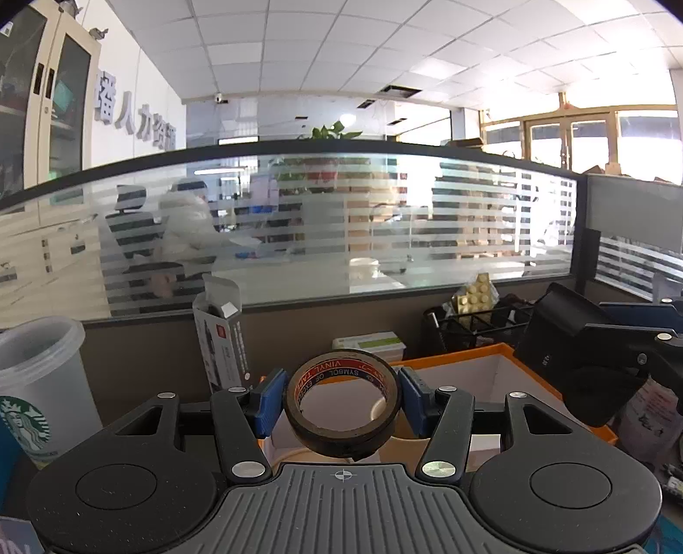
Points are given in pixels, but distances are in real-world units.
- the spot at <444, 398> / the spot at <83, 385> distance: 360 mm
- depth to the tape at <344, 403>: 323 mm
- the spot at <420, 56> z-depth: 2963 mm
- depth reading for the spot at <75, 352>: 249 mm
